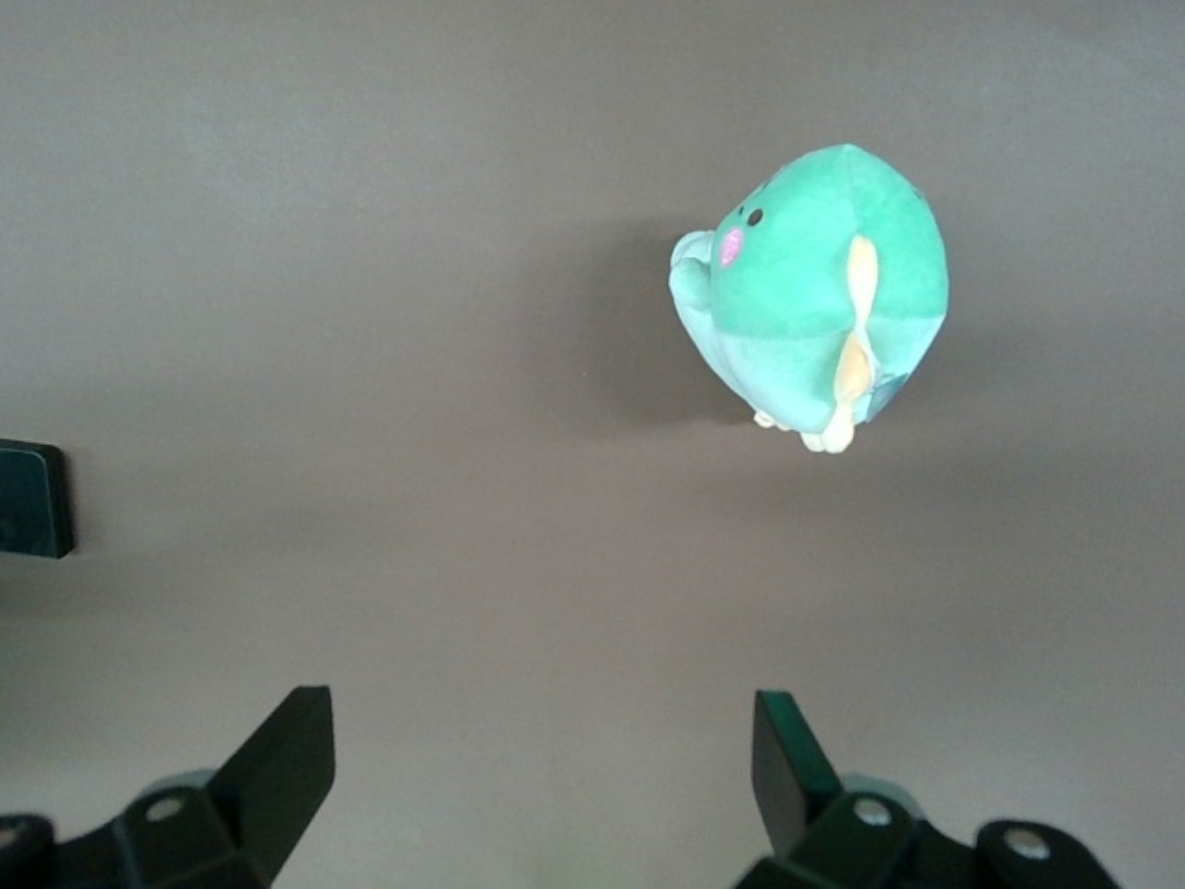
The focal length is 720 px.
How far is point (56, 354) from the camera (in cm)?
49.3
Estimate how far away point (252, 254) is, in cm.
46.9
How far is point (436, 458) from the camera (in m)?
0.505
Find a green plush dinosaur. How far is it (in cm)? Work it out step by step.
Location: (815, 297)
Edge pixels: (754, 192), (894, 395)
Apparent size = √((894 - 754)² + (395 - 192)²) = 247 px
Physical size ≈ 10.7 cm
Depth = focal length · physical size / apparent size = 720 · 10.7 / 247 = 31.2 cm
